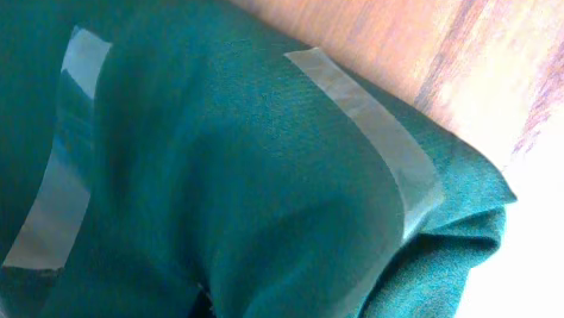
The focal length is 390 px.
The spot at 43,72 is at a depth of 107 millimeters.
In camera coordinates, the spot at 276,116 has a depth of 101 millimeters.
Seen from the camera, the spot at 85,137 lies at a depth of 109 millimeters.
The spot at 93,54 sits 105 millimeters from the camera.
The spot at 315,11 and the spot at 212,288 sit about 79 millimeters from each other.
